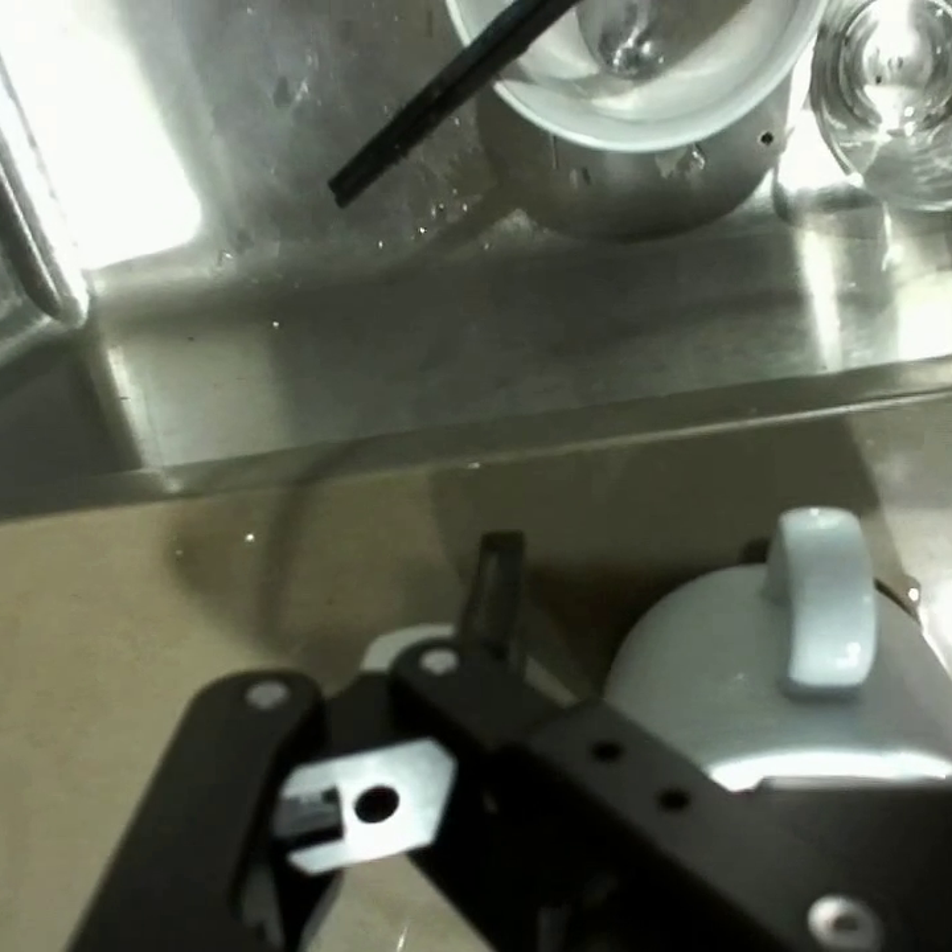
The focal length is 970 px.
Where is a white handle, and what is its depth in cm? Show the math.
Position in the image: (821, 557)
Edge pixels: (820, 508), (820, 690)
Apparent span = 690 - 508 = 182 px
True span ≈ 3.3 cm
Depth = focal length * true span / apparent span = 970 * 3.3 / 182 = 17.6 cm
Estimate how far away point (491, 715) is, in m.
0.104
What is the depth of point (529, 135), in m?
0.359
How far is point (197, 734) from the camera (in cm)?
10.1
